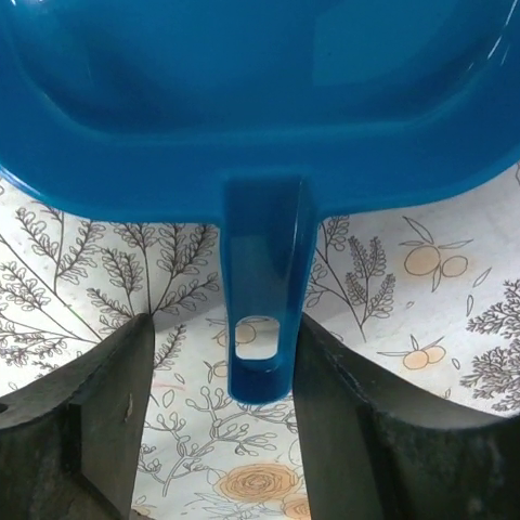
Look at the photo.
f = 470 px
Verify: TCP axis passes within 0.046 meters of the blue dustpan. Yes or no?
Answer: no
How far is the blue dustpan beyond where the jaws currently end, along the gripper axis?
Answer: 0.013 meters
